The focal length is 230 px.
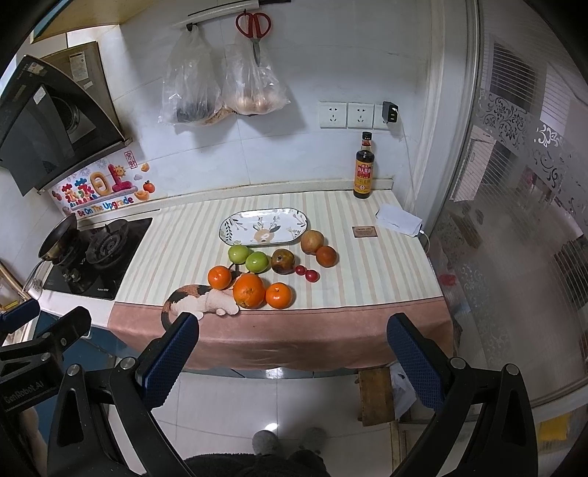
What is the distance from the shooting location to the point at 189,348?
0.314 ft

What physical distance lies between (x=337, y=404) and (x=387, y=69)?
56.56 inches

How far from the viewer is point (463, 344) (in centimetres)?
53.0

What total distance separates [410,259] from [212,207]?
0.72m

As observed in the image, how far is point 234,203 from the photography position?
83.4cm

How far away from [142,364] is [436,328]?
1.988 ft

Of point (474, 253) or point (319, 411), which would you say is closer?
point (474, 253)

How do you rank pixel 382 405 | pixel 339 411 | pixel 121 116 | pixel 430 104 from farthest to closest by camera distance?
1. pixel 339 411
2. pixel 382 405
3. pixel 121 116
4. pixel 430 104

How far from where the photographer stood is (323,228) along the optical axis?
27.72 inches

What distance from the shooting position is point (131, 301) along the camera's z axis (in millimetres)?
565

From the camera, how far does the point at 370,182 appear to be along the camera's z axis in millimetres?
751

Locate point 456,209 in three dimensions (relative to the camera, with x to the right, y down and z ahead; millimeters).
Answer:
(535, -131, 590)

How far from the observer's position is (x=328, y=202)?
79.0 centimetres

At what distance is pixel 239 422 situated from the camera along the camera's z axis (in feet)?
3.01

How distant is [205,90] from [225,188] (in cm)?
41.1

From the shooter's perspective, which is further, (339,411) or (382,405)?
(339,411)

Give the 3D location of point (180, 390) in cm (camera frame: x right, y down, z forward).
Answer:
(-65.4, 83.0, 102.2)
